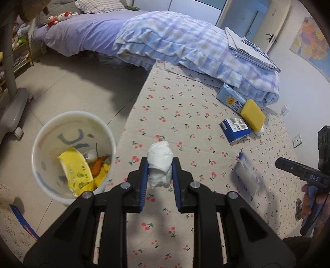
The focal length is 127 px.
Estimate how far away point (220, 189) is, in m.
0.206
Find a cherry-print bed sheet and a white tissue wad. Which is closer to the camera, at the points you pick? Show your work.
Cherry-print bed sheet: pixel (185, 115), depth ≈ 28.7 cm
White tissue wad: pixel (160, 151), depth ≈ 11.6 cm
Comparison: 11.6 < 28.7
Answer: white tissue wad
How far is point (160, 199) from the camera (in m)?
0.176
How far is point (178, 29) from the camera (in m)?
0.349
